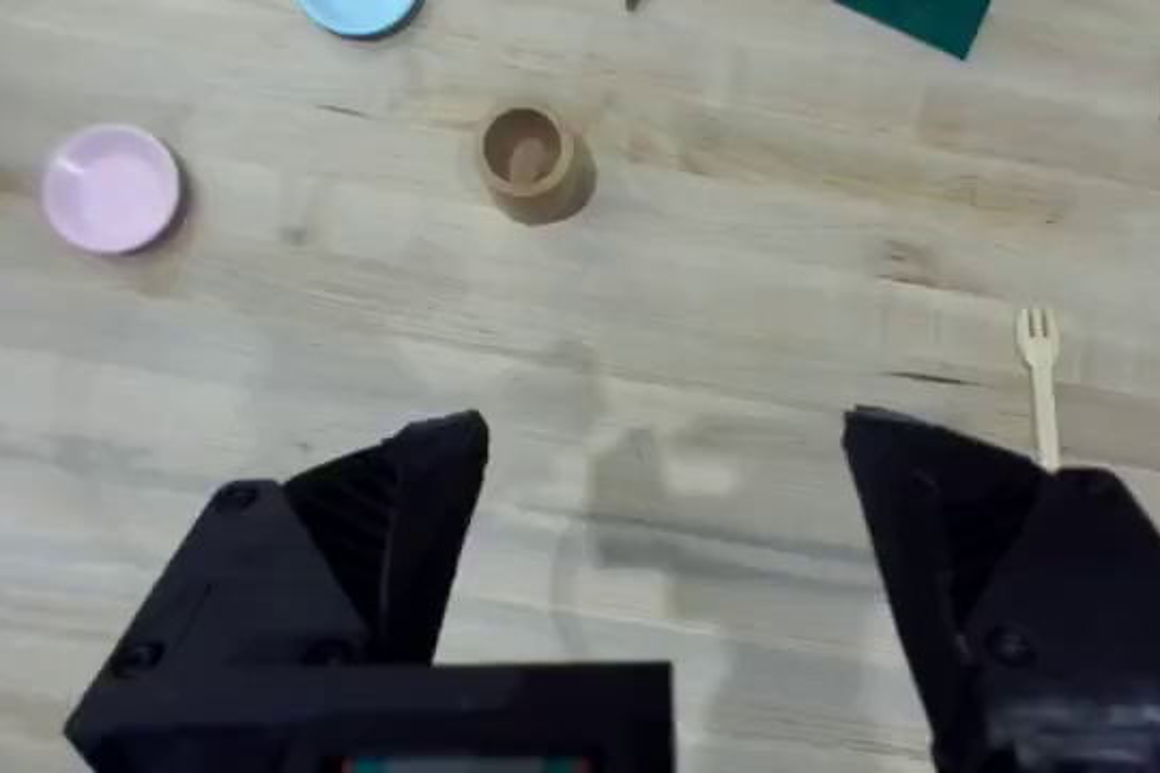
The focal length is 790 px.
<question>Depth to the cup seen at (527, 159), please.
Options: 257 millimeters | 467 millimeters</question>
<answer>467 millimeters</answer>
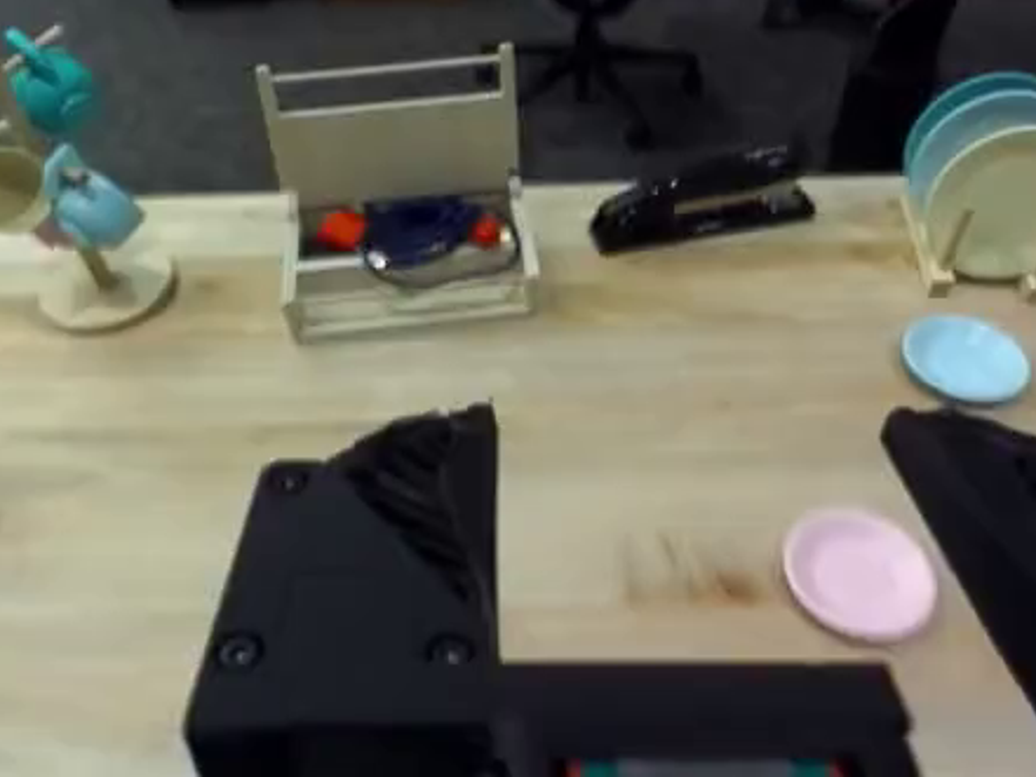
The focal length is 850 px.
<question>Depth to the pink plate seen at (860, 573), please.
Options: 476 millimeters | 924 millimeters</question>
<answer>476 millimeters</answer>
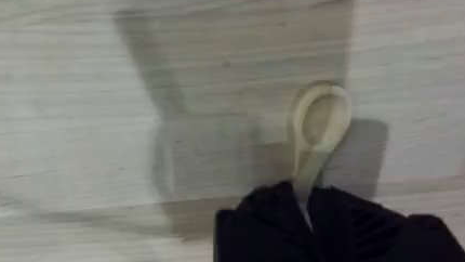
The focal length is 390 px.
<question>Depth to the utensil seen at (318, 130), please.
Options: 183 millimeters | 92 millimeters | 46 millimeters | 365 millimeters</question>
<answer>183 millimeters</answer>
